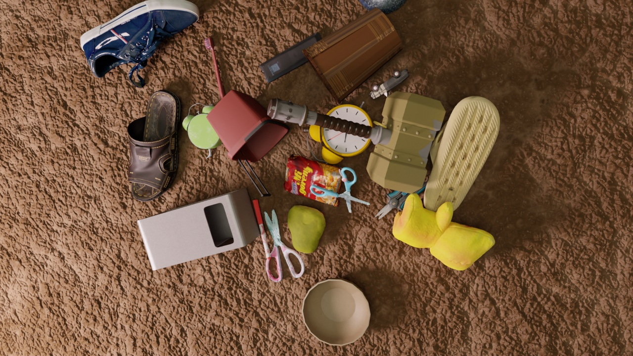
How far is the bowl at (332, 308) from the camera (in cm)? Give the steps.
Opposite edges: (301, 312), (370, 313)
Actual size across the line of sight ~ 15.5 cm
Size in pixels = sqrt((370 - 301)**2 + (313 - 312)**2) = 69 px
Focal length ~ 450 px
Distance from the camera = focal length * actual size / size in pixels = 450 * 15.5 / 69 = 101.1 cm
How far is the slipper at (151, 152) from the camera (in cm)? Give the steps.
Opposite edges: (156, 91), (150, 200)
Actual size across the line of sight ~ 25.2 cm
Size in pixels = sqrt((156 - 150)**2 + (200 - 91)**2) = 109 px
Distance from the camera = focal length * actual size / size in pixels = 450 * 25.2 / 109 = 104.0 cm
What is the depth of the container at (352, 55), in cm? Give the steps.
Opposite edges: (318, 77), (392, 24)
Actual size across the line of sight ~ 18.6 cm
Size in pixels = sqrt((392 - 318)**2 + (77 - 24)**2) = 91 px
Distance from the camera = focal length * actual size / size in pixels = 450 * 18.6 / 91 = 92.0 cm
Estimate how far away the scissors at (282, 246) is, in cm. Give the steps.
Opposite edges: (264, 212), (300, 277)
Actual size across the line of sight ~ 17.1 cm
Size in pixels = sqrt((300 - 264)**2 + (277 - 212)**2) = 74 px
Distance from the camera = focal length * actual size / size in pixels = 450 * 17.1 / 74 = 104.0 cm
